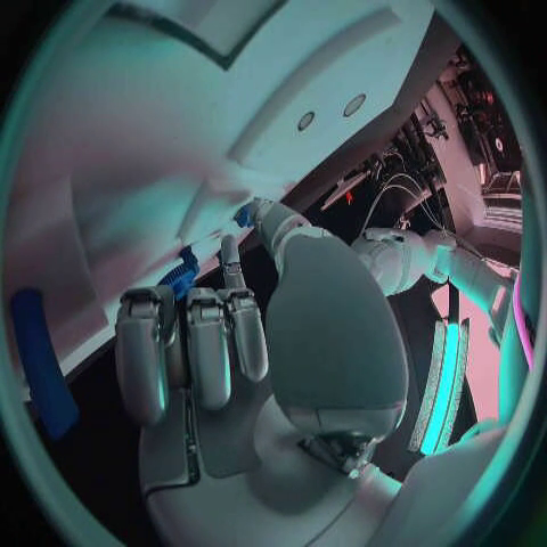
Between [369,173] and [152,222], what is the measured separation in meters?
1.56

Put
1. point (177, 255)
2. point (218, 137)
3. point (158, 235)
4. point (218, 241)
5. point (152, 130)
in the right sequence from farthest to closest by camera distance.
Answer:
point (218, 241)
point (177, 255)
point (158, 235)
point (218, 137)
point (152, 130)

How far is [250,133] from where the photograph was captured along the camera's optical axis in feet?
0.22

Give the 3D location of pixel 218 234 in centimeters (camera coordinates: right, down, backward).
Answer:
(-6.0, -3.7, -17.0)

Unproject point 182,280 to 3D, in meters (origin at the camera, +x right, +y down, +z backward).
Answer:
(-0.102, 0.006, -0.164)

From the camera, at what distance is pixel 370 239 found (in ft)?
0.72

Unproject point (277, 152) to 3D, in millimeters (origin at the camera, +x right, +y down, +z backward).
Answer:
(5, -66, -91)

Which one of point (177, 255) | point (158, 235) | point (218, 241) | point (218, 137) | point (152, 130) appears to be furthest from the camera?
point (218, 241)

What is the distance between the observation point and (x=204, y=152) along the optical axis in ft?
0.21

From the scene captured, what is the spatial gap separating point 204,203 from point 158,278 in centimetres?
10.2

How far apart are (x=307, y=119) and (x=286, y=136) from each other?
0.02 metres

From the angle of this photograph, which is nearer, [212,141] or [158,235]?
[212,141]

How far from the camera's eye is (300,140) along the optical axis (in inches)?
3.73

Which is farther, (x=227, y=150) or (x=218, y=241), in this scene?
(x=218, y=241)

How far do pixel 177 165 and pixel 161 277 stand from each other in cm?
12.2

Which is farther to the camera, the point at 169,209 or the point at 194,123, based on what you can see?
the point at 169,209

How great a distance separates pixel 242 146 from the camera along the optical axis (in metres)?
0.07

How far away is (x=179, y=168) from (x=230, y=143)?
0.094 ft

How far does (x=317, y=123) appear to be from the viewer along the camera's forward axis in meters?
0.09

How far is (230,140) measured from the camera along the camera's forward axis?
6.8 centimetres

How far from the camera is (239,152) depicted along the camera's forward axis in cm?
7.4

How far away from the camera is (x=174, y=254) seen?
0.13 meters
